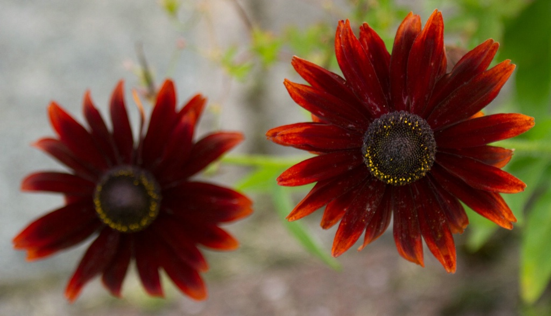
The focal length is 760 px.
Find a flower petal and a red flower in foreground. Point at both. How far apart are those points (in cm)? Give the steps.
Flower petal: pixel (425, 63), depth ~ 19.4 cm
Red flower in foreground: pixel (401, 140), depth ~ 20.1 cm
Difference in the image plane ~ 2.0 cm
Depth difference = 20.1 - 19.4 = 0.7 cm
Straight-line distance = sqrt(difference in the image plane**2 + depth difference**2) = sqrt(2.0**2 + 0.7**2) = 2.1 cm
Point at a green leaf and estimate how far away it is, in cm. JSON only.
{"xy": [298, 227], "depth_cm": 26.3}
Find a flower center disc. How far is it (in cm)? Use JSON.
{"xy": [398, 148], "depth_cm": 20.1}
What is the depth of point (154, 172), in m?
0.253
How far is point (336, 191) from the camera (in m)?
0.203
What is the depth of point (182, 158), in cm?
24.0
